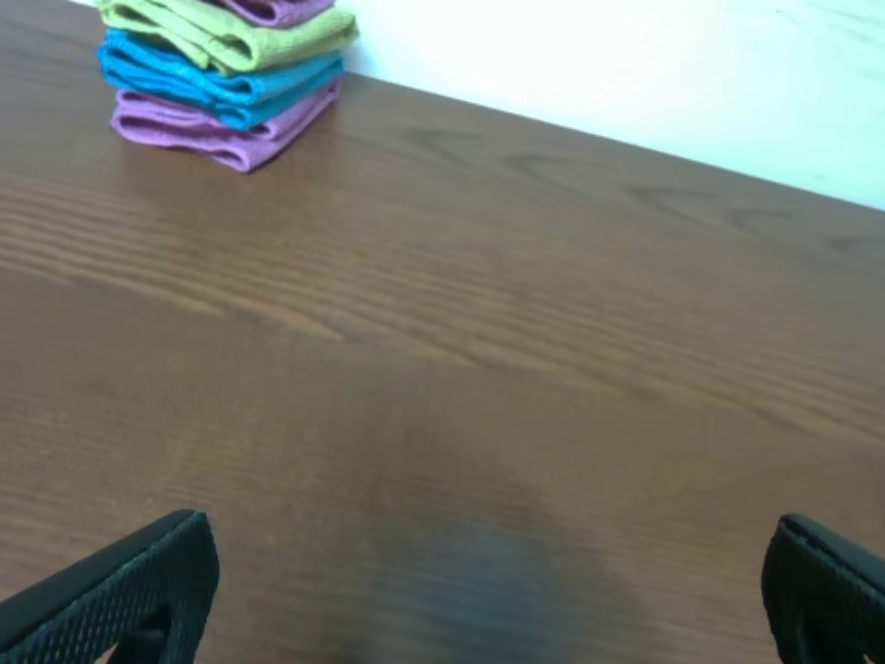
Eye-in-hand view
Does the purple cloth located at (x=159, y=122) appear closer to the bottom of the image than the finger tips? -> no
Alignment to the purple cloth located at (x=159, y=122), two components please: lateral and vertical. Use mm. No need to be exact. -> left: 218; up: 24
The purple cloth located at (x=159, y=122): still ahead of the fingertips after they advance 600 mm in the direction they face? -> no
